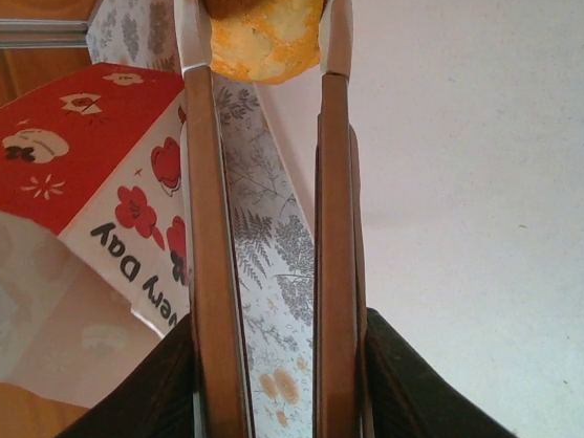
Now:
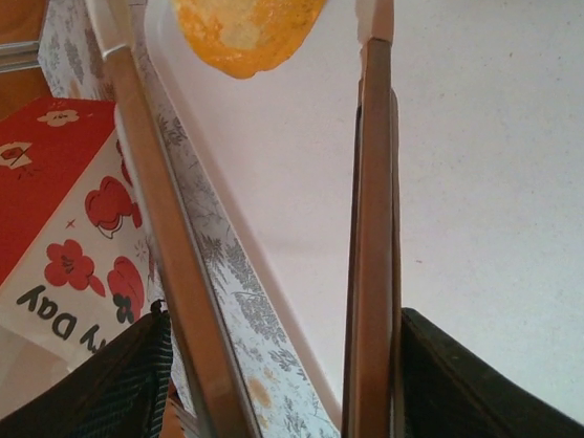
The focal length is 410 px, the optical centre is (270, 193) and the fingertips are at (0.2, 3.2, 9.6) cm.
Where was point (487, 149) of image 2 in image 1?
out of view
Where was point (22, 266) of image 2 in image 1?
[96, 201]
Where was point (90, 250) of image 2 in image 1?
[153, 202]
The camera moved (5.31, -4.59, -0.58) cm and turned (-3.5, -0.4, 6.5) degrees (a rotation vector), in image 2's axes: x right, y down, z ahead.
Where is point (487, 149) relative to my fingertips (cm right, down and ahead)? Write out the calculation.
In image 1: out of view, so can't triangulate
Depth by eye ≈ 16.4 cm
Right of the camera = (x - centre x) * depth / focal length = (487 - 270) * 16.4 / 410 = 8.7 cm
Down from the camera = (y - centre y) * depth / focal length = (149 - 193) * 16.4 / 410 = -1.8 cm
Offset = (right, down, depth) - fingertips = (8.7, -1.8, 16.4) - (0.2, 3.2, 9.6) = (8.5, -5.0, 6.8) cm
Between the fingers? no
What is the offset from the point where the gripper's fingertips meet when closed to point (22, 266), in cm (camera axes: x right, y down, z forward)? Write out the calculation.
In image 1: (96, 201)
Lens distortion: small
Without the rotation = (96, 201) rotated by (3.5, 0.4, -6.5) degrees = (100, 195)
Disparity in x = 100 - 22 = 78 px
Pixels from centre = 100 - 270 = -170 px
Depth = (focal length * move right - pixels from centre * move ahead) / disparity = (410 * 5.31 - (-170) * (-0.58)) / 78 = (2177.1 - 98.6) / 78 = 2078.5 / 78 = 26.6 cm
Right of the camera ≈ -16.2 cm
Down from the camera ≈ 4.8 cm
Offset = (right, down, depth) - fingertips = (-16.2, 4.8, 26.6) - (0.2, 3.2, 9.6) = (-16.4, 1.6, 17.0) cm
Between the fingers? no
